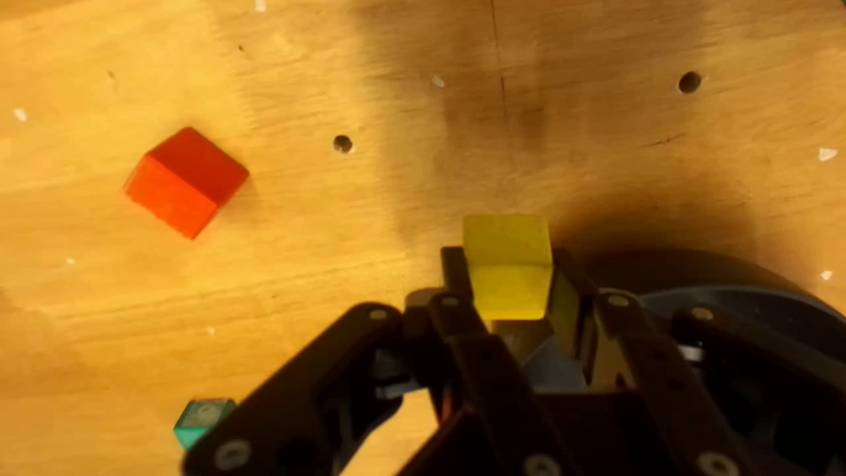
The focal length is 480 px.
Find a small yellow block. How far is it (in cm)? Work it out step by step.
Position in the image: (506, 239)
Opposite edges: (506, 214), (509, 320)
Apparent size = √((509 - 506)² + (320 - 214)²) = 106 px
Physical size ≈ 3.7 cm
Depth = focal length · physical size / apparent size = 480 · 3.7 / 106 = 16.8 cm
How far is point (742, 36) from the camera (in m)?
0.200
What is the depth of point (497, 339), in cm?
10.2
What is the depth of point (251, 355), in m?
0.320
